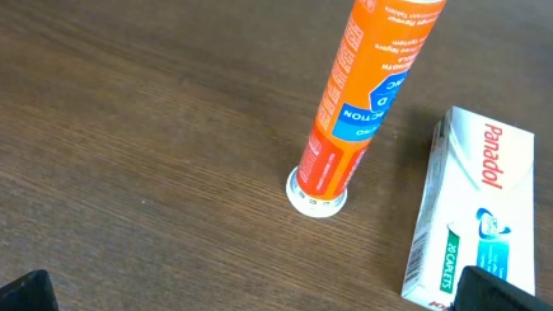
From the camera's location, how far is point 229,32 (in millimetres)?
313

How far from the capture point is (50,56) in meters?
0.275

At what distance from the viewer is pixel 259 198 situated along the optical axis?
235 mm

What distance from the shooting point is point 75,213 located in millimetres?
214

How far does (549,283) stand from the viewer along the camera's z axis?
0.230 metres

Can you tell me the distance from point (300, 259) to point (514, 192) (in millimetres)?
120

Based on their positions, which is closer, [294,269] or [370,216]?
[294,269]

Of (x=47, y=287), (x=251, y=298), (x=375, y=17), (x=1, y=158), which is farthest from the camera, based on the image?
(x=1, y=158)

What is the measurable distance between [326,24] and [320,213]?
0.567ft

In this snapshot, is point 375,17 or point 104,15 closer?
point 375,17

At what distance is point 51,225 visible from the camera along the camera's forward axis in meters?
0.209

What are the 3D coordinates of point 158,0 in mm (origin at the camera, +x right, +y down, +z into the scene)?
(-95, -124, 323)

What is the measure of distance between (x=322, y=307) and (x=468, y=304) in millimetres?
122

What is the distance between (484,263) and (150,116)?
20.2 centimetres

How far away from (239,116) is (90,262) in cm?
12.3

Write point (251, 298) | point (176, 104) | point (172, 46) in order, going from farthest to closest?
point (172, 46) → point (176, 104) → point (251, 298)

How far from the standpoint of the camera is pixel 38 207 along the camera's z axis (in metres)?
0.213

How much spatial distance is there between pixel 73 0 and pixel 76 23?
1.14 inches

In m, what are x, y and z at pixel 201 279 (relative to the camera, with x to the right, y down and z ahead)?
(-0.037, 0.062, 0.204)

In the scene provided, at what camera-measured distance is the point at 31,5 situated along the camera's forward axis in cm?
30.1

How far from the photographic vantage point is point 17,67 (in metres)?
0.265

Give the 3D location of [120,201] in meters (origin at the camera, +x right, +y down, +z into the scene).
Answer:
(-0.085, 0.025, 0.222)

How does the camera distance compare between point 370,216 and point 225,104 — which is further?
point 225,104
